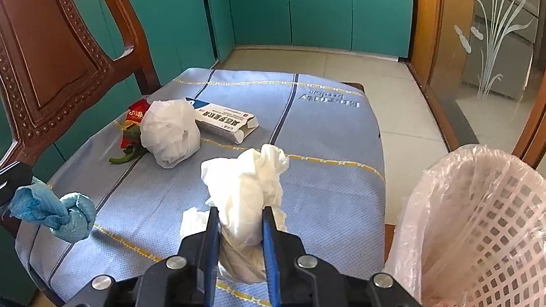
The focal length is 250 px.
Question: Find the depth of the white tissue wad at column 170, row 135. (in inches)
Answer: 10.5 inches.

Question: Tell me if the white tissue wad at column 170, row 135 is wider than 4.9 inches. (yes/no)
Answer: No.

